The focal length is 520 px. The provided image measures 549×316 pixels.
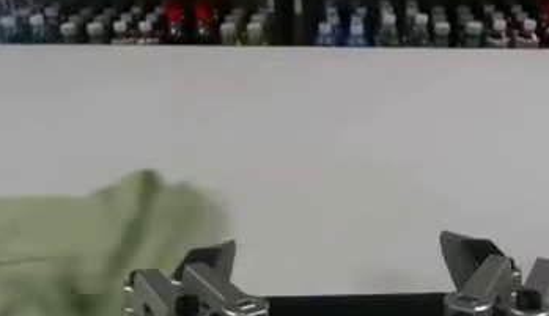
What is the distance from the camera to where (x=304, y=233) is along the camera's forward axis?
36.2 centimetres

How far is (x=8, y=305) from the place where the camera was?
326 millimetres

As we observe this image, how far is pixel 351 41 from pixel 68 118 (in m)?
0.944

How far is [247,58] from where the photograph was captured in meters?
0.601

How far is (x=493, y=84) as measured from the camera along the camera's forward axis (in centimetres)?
51.7

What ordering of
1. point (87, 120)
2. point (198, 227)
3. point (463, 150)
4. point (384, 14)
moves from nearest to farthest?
point (198, 227) < point (463, 150) < point (87, 120) < point (384, 14)

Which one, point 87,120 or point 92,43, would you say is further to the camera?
point 92,43

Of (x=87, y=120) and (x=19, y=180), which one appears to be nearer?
(x=19, y=180)

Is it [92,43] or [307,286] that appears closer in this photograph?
[307,286]

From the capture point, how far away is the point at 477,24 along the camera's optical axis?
4.167ft

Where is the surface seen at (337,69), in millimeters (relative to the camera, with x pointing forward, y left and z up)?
(565, -70, 97)

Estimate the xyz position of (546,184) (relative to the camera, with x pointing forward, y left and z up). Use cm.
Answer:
(38.3, -21.0, -2.1)

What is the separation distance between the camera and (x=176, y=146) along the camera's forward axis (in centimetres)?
46.1

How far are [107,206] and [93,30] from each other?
115.6 centimetres

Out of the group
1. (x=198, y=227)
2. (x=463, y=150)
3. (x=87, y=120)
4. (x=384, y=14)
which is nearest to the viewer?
(x=198, y=227)

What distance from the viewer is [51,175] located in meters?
0.437

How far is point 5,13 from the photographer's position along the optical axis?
1.610m

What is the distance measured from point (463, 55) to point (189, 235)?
0.386 meters

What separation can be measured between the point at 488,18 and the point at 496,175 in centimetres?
109.6

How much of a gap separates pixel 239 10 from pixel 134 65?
3.020ft

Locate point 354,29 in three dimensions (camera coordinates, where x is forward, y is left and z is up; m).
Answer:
(1.329, -0.210, 0.335)

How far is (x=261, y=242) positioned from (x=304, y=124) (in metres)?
0.152

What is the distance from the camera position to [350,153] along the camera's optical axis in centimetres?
43.5
